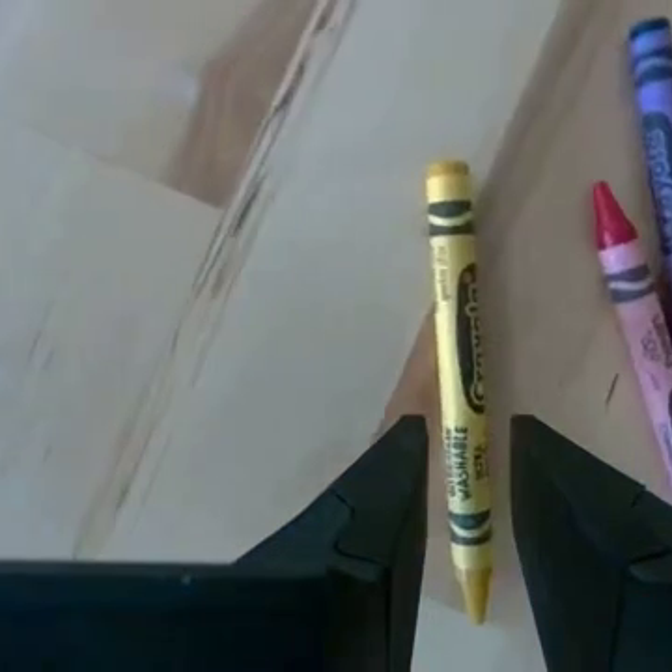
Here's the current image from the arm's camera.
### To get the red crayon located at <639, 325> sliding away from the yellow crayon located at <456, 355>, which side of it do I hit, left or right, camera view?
Left

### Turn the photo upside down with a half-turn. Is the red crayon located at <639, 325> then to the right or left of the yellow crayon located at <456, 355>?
Left

